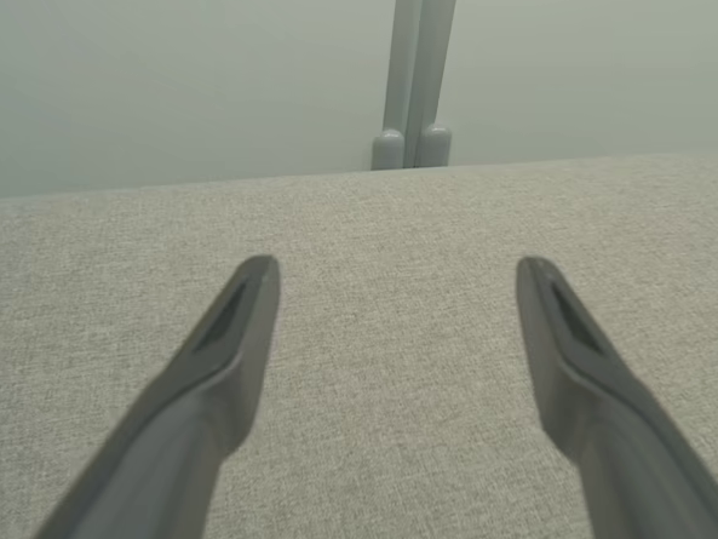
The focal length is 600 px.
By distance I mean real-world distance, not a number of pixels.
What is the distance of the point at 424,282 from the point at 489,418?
0.08m

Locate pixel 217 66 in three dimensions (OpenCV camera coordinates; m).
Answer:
(-0.144, -0.208, 0.598)

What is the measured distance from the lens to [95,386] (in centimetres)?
22.6

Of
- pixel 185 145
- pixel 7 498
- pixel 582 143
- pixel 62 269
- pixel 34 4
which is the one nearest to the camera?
pixel 7 498

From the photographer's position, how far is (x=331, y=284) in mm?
282

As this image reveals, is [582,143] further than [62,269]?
Yes

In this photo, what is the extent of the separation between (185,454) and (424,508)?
5.66 inches

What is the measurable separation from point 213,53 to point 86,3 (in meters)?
0.12

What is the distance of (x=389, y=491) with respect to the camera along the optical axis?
7.92 inches

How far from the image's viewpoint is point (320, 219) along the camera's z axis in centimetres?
33.0

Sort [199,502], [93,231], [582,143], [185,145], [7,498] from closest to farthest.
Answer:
1. [199,502]
2. [7,498]
3. [93,231]
4. [185,145]
5. [582,143]

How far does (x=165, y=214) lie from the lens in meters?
0.33

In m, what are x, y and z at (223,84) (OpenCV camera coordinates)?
(-0.141, -0.194, 0.612)

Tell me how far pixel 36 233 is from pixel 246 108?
0.37 m

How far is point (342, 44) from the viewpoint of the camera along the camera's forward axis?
61.8 centimetres

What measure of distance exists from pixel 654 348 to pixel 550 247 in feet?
0.26

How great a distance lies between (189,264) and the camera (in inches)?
11.33

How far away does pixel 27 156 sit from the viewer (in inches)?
23.81

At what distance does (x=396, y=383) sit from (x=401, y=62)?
499mm

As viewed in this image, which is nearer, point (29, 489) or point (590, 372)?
point (590, 372)

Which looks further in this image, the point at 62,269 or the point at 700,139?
the point at 700,139

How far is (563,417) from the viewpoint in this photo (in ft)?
0.27

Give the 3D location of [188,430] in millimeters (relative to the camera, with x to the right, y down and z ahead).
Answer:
(-21, 20, 75)
